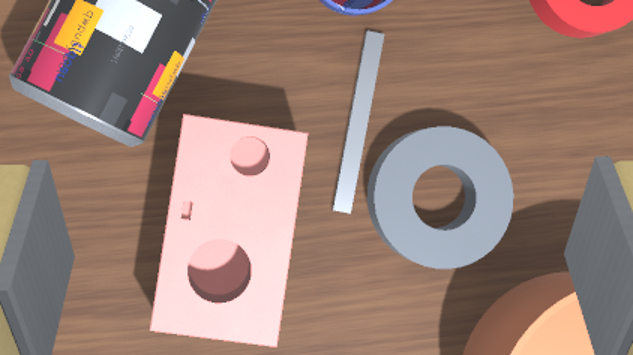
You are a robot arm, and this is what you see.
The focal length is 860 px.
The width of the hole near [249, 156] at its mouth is 0.02 m.
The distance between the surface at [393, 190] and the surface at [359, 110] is 0.05 m.
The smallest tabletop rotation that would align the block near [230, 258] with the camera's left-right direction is 82°.
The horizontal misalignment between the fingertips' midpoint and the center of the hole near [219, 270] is 0.04 m.
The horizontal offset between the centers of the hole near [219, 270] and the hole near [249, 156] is 0.05 m.
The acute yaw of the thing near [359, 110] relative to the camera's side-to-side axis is 79°.
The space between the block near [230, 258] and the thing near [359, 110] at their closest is 0.02 m.
